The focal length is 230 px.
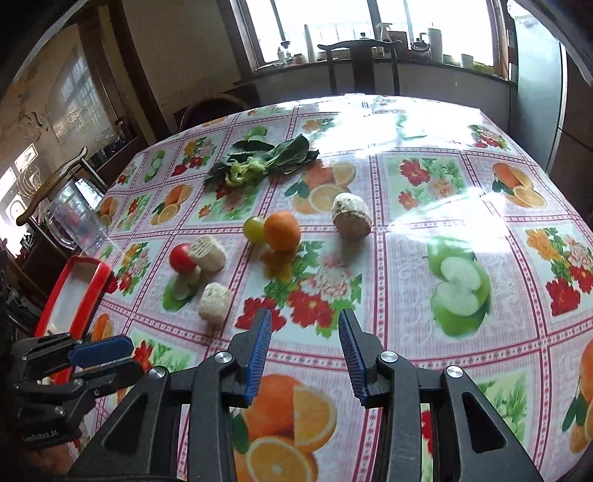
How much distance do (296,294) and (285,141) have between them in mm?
232

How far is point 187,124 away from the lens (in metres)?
1.469

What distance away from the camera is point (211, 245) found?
195 millimetres

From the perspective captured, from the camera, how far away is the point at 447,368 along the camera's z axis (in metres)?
0.065

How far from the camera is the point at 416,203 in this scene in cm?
20.5

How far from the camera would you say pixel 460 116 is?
0.270m

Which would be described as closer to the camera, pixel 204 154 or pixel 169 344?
pixel 169 344

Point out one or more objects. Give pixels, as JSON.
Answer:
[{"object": "glass mug", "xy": [75, 220]}]

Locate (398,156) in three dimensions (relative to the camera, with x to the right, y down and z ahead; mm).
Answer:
(118, -122, 246)

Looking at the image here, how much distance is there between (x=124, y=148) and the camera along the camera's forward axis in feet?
3.430

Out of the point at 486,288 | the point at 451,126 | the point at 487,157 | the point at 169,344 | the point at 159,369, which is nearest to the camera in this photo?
the point at 159,369

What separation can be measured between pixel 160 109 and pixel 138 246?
175.4cm

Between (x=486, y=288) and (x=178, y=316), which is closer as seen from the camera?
(x=486, y=288)

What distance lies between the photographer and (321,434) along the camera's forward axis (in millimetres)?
109

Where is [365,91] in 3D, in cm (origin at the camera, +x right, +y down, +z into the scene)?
(35.3, -92.0, 100.5)

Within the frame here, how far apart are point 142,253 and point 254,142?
0.758 ft

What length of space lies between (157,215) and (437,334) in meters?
0.400

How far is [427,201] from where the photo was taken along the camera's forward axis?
0.661 feet
